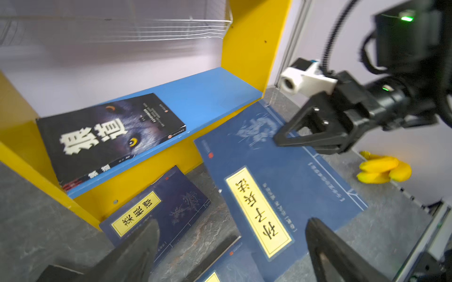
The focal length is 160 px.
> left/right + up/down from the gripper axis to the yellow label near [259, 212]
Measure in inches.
right 1.5 inches / down 2.6 inches
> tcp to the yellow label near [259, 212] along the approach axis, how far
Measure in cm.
6.6 centimetres
